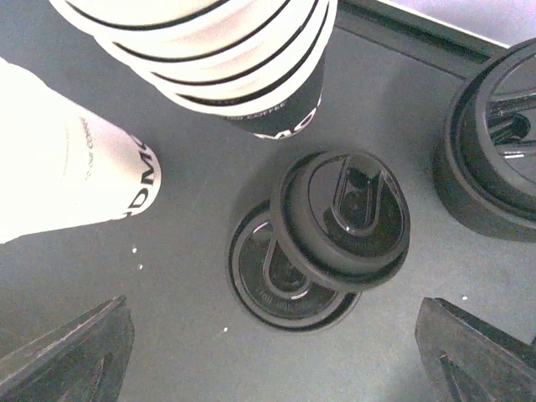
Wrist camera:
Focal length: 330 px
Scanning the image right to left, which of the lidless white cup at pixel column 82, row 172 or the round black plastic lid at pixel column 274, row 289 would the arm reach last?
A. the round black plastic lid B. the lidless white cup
B
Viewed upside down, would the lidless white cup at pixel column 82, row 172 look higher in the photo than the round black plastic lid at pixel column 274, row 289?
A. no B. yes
A
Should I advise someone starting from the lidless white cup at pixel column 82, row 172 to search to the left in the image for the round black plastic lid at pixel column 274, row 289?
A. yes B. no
B
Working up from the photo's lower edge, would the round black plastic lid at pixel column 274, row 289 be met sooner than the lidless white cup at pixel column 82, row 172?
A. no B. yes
B
